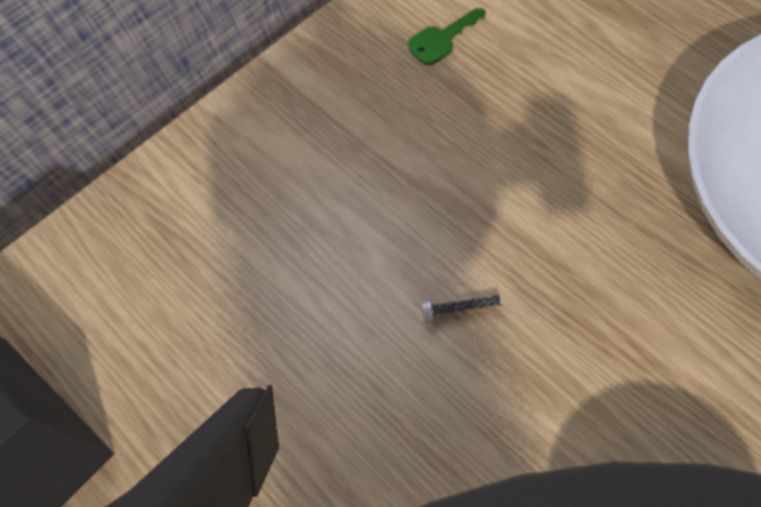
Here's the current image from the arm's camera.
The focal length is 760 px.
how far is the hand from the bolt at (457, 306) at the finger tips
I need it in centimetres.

18 cm

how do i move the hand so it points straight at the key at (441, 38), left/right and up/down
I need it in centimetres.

2 cm to the left; 8 cm up

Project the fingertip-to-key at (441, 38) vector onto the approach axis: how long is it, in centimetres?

28 cm

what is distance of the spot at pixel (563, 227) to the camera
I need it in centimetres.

36 cm

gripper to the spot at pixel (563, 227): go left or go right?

right

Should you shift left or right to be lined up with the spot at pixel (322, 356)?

left

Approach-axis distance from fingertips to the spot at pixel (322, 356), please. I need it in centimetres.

17 cm

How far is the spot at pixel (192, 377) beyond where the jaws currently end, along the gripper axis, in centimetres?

17 cm

